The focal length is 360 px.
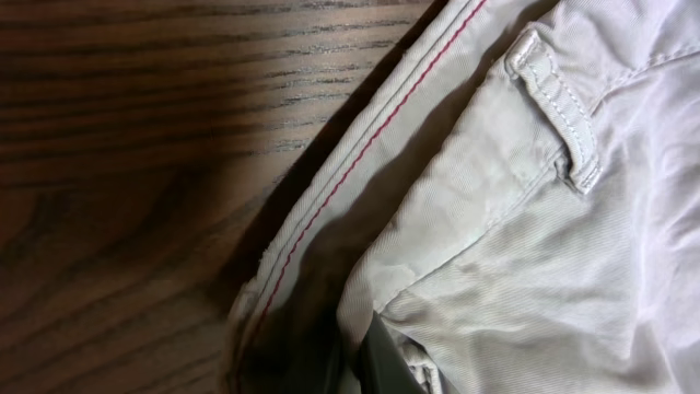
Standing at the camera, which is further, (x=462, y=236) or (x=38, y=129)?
(x=462, y=236)

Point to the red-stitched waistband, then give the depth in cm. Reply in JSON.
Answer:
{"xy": [361, 153], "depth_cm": 10.2}

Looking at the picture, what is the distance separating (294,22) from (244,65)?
0.02 meters

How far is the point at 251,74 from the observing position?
3.48 inches

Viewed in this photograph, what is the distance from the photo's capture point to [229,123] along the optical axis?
90 mm

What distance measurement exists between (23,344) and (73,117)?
6.2cm

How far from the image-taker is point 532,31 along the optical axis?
0.11 metres

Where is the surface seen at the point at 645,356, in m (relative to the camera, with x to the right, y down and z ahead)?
(0.141, 0.075, 0.168)

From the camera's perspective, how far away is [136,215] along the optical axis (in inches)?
3.56

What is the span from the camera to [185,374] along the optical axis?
10.8cm

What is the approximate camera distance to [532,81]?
4.38 inches

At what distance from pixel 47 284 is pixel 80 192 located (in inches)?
1.03

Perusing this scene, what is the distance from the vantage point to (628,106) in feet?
0.43

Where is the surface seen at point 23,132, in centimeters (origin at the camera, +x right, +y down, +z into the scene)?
(-7.3, -1.5, 7.9)

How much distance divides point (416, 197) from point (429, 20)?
0.167ft

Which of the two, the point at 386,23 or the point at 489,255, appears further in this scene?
the point at 489,255

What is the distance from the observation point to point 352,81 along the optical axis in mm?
96

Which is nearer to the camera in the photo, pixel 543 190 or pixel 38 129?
pixel 38 129
